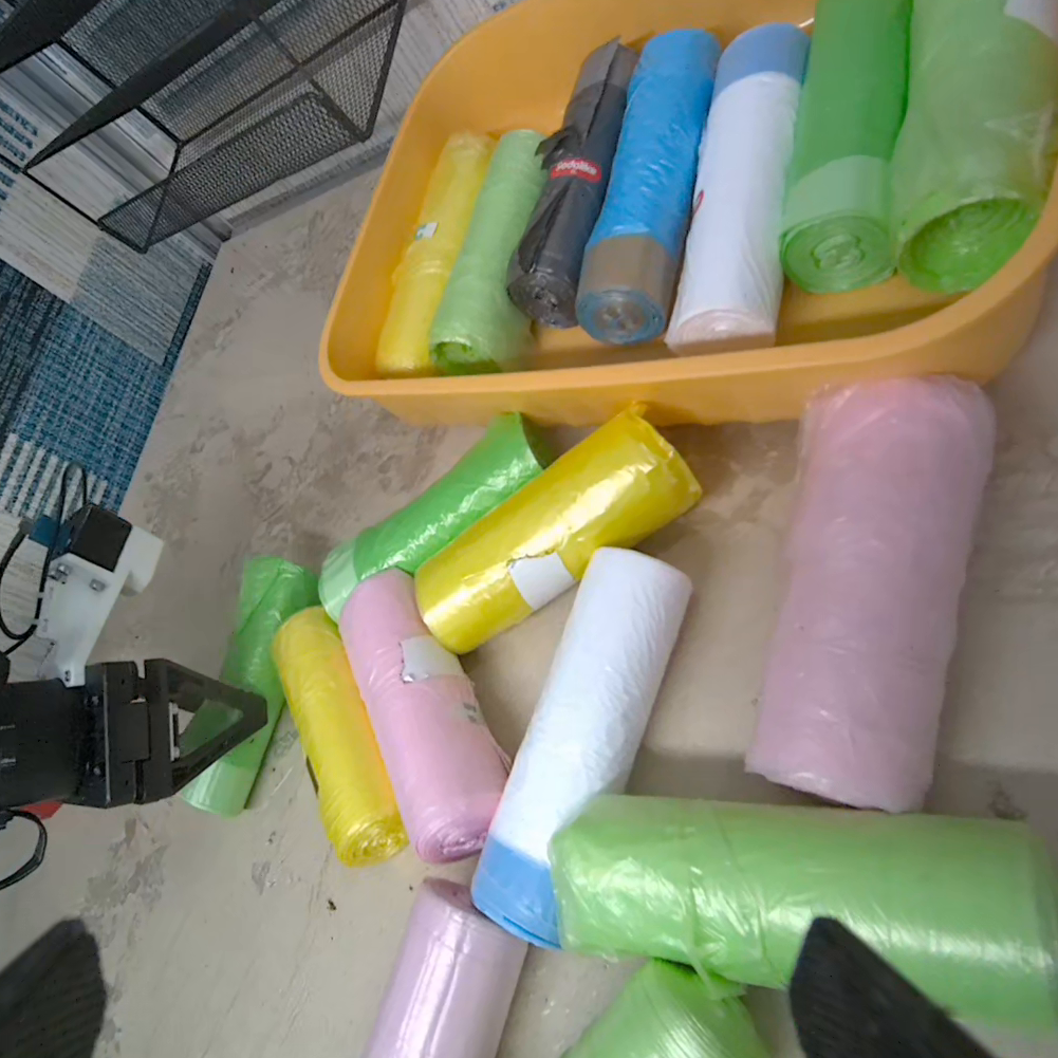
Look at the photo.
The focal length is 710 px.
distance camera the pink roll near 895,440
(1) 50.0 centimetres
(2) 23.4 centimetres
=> 2
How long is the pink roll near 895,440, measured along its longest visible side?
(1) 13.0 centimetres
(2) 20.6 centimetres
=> 1
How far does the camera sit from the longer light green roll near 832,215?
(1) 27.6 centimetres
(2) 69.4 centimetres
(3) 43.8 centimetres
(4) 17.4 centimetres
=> 1
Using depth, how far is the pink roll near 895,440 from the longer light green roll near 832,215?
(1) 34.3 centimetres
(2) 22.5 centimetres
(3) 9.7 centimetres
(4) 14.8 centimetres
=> 3
